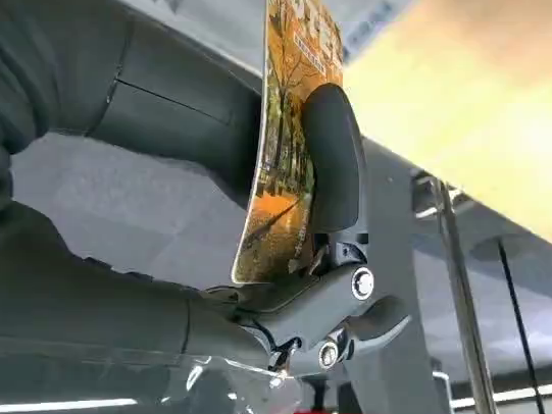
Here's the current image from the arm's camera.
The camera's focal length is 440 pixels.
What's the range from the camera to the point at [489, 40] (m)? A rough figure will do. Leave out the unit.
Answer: 0.2
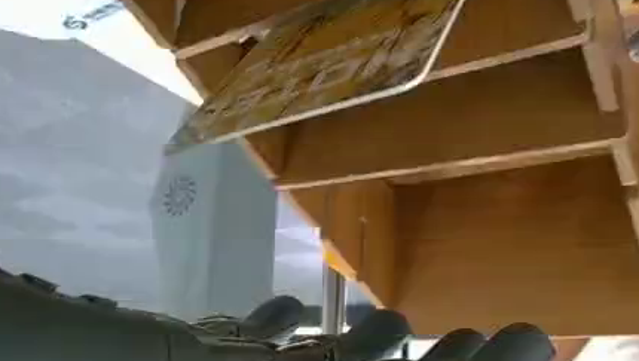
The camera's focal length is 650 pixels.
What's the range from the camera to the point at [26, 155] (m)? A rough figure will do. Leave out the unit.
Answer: 2.7
